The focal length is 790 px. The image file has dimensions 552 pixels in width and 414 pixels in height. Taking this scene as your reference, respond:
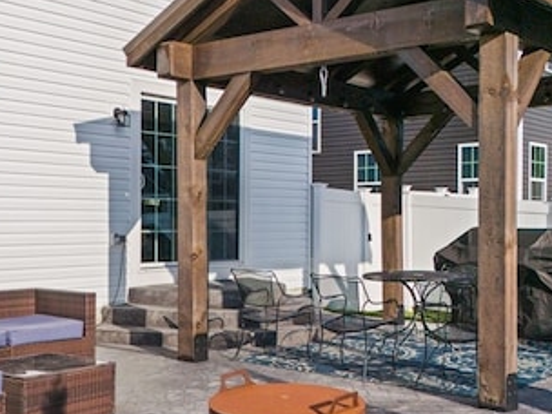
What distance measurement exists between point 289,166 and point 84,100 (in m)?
3.52

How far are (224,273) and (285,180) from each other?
6.12ft

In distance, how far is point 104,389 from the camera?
5228 mm

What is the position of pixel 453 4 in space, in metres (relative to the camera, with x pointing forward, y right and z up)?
(5.83, 1.29, 1.47)

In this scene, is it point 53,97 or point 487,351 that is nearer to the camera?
point 487,351

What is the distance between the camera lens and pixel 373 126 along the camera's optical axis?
1006 cm

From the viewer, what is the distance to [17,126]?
27.7ft

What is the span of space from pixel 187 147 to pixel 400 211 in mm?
3929

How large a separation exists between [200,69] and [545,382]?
4.10 m

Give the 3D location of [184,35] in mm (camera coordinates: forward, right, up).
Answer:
(7327, -841, 1571)

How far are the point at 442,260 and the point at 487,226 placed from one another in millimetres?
4280

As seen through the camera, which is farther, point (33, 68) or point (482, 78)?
point (33, 68)

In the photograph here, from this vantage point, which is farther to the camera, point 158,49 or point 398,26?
point 158,49

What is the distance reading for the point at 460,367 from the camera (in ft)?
23.9

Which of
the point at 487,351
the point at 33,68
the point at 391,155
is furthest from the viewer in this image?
the point at 391,155

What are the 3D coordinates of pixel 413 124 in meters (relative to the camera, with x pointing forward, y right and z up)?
(17.02, 2.93, 1.76)

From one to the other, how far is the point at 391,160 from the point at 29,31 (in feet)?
15.3

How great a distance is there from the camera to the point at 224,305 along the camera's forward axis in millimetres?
9101

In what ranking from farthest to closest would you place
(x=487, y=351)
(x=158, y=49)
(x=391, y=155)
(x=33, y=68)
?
(x=391, y=155) > (x=33, y=68) > (x=158, y=49) > (x=487, y=351)

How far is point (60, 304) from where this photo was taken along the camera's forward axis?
6.53 metres

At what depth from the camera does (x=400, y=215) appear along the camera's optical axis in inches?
411

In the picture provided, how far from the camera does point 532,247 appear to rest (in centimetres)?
910

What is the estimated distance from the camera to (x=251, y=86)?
7.21 meters
